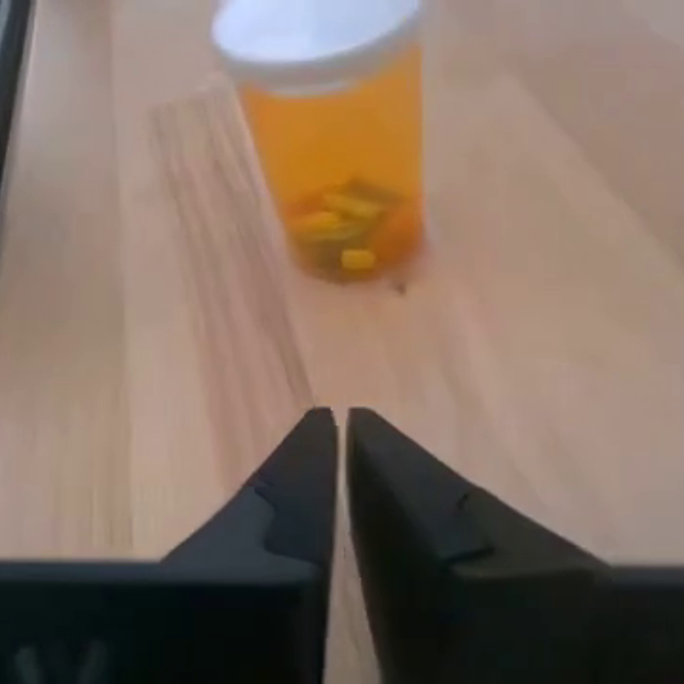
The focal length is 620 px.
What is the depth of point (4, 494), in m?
0.151
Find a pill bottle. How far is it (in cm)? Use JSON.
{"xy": [320, 56], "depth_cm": 12.3}
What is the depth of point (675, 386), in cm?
13.2
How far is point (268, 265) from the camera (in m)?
0.182
